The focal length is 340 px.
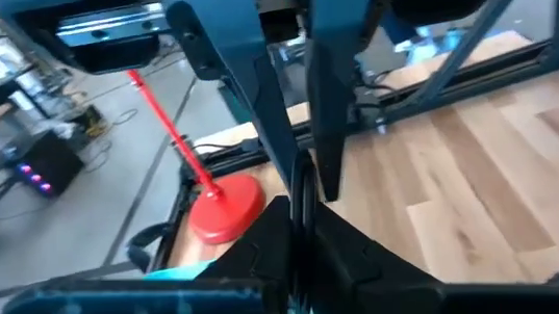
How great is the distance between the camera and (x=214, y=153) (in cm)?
78.6

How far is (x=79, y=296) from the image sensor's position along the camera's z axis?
3.3 centimetres

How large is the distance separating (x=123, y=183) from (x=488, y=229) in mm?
3002

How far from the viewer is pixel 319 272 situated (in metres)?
0.08

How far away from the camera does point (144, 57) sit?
0.16 meters

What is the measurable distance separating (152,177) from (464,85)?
263.8 centimetres

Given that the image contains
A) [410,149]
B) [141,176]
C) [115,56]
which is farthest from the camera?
[141,176]

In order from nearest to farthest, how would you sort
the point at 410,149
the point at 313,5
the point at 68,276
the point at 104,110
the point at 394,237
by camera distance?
1. the point at 313,5
2. the point at 394,237
3. the point at 410,149
4. the point at 68,276
5. the point at 104,110

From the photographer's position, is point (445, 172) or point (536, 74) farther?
point (536, 74)

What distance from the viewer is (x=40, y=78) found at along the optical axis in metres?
4.06

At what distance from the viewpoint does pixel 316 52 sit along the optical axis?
113mm

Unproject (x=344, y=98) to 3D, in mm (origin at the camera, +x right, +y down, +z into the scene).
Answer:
(22, -20, 115)

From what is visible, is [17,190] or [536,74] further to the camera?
[17,190]

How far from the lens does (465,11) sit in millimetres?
158

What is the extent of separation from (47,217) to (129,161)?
87.6 cm

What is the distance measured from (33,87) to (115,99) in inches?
42.97

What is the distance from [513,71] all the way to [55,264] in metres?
2.86

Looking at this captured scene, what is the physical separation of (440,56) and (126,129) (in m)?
3.86

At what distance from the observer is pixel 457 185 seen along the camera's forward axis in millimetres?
489

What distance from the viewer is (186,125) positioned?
3256 mm

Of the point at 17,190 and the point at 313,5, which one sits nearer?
the point at 313,5

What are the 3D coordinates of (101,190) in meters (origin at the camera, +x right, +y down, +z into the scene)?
(-1.613, 0.306, 2.985)

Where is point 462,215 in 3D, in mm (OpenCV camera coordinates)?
(240, 77, 448)
